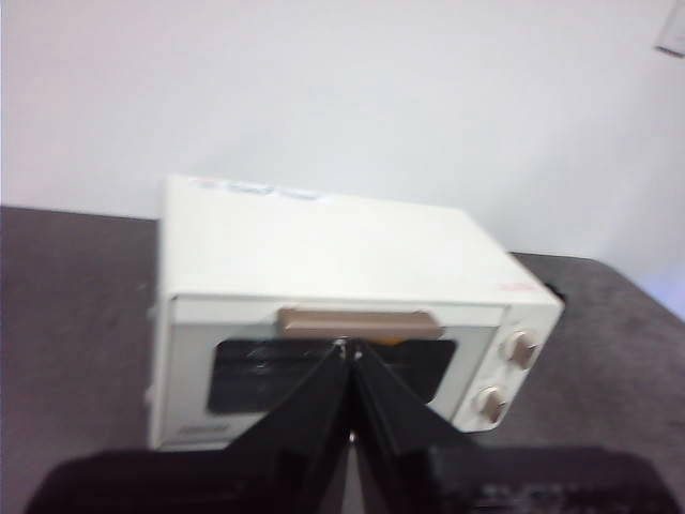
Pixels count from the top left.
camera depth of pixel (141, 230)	761 millimetres
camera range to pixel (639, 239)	1134 millimetres
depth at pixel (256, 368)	397 millimetres
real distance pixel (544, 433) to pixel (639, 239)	739 millimetres
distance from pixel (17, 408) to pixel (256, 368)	240 millimetres
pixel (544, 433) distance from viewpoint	595 millimetres
